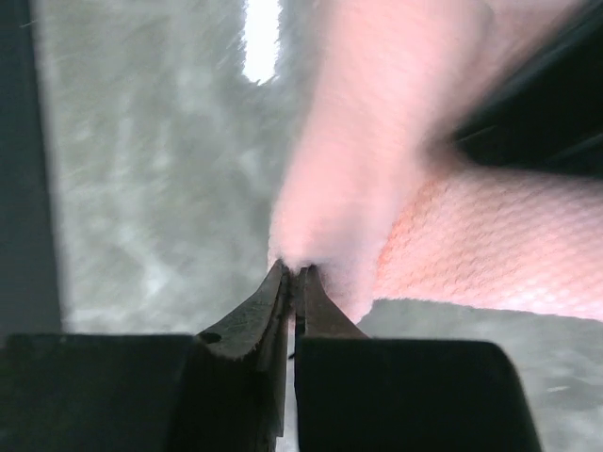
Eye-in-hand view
Between the point at (581, 101) and the point at (129, 232), the one more in the foreground is the point at (581, 101).
The camera's distance to the point at (258, 278) comes out to 18 cm.
The camera's distance to the point at (126, 40) comes out to 15 cm.
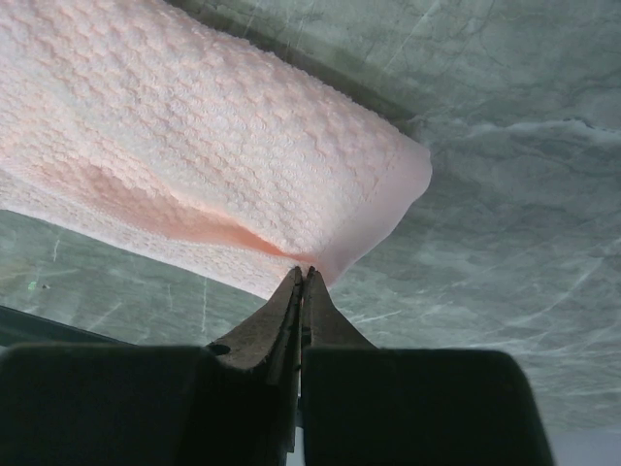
Between the point at (330, 241) and the point at (604, 39), the one more in the foreground is the point at (604, 39).
The camera's distance to the point at (31, 241) comes out to 22 cm.
The camera's distance to the point at (245, 219) comes out to 16 cm.
